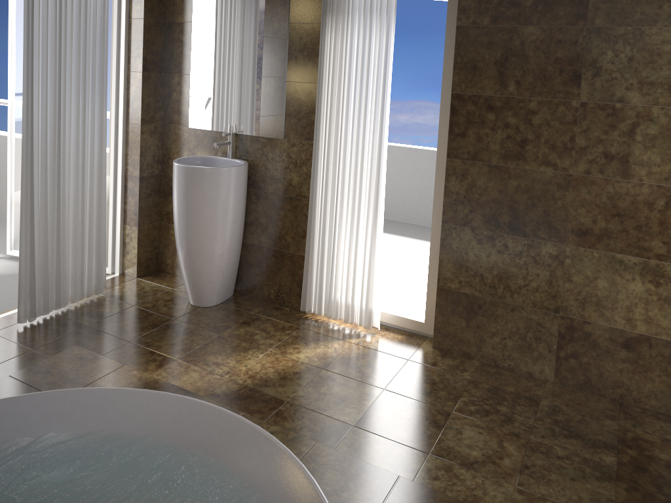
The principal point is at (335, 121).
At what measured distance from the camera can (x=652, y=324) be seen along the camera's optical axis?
8.67 ft

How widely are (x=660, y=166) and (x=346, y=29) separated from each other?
175cm

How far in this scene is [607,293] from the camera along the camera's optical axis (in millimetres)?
2726

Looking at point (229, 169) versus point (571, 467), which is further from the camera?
point (229, 169)

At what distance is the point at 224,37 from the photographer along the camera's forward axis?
3.71 metres

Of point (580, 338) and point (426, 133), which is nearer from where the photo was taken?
point (580, 338)

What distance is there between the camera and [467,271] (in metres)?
3.04

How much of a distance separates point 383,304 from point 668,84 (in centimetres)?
220

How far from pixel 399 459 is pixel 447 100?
1756mm

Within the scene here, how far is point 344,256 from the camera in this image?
3347 mm

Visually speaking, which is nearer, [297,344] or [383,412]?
[383,412]

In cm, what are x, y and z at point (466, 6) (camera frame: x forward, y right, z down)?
(297, 69, -60)

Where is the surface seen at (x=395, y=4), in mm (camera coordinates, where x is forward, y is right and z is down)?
(3126, 331, -646)

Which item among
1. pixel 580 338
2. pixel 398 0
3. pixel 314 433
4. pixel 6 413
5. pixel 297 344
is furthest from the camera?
pixel 398 0

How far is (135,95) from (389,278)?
2.27 metres

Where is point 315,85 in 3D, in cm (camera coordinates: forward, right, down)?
(342, -12, -22)

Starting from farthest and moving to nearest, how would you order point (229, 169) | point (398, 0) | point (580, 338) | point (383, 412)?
1. point (398, 0)
2. point (229, 169)
3. point (580, 338)
4. point (383, 412)

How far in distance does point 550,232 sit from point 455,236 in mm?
488

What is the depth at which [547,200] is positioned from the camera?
9.29 feet

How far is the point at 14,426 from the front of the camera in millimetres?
2094

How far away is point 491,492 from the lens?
6.81ft

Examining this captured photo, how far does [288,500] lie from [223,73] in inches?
99.4

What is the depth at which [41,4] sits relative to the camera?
311 centimetres
